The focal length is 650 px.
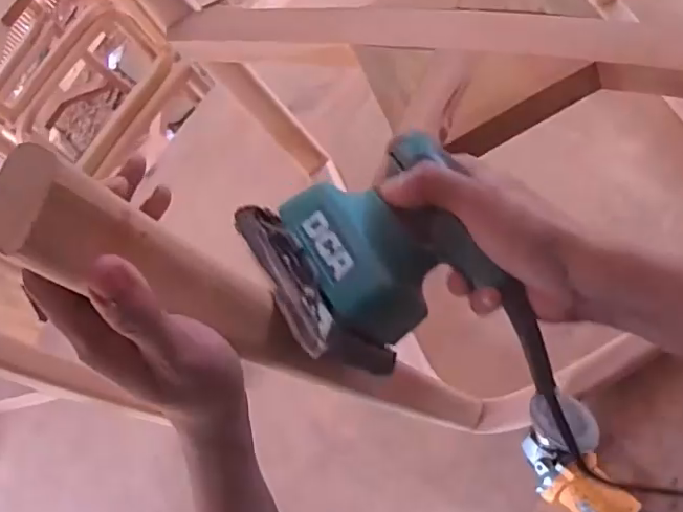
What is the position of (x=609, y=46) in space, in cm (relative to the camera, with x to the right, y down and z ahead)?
(21.0, -16.9, 46.5)

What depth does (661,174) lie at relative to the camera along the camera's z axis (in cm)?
82.7

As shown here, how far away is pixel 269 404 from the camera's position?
0.958 meters

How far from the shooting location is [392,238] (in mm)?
370

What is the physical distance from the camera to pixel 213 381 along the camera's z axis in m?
0.299

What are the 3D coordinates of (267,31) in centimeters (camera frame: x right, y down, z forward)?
(-8.4, -22.5, 63.4)

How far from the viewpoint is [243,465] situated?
33.4cm

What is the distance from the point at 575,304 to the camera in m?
0.341

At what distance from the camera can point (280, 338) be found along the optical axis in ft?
1.213

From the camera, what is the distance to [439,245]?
0.373 metres

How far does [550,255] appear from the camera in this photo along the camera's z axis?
0.329 m
